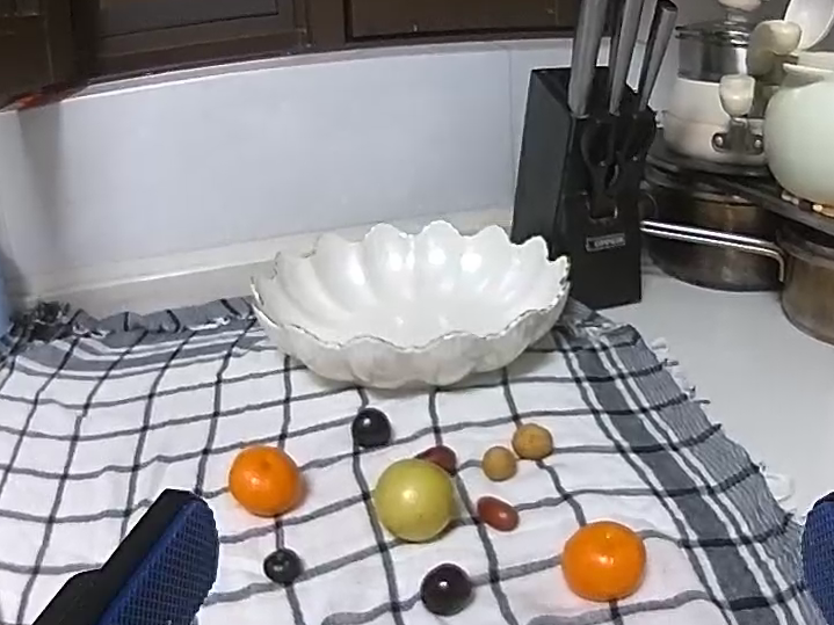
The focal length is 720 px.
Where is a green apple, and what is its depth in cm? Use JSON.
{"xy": [413, 495], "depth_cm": 38.8}
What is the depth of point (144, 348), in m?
0.638
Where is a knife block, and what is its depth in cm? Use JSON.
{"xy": [593, 229], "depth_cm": 68.4}
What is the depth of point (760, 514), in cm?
40.6
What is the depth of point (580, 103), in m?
0.615
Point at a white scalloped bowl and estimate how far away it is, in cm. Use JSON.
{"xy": [439, 306], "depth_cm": 70.2}
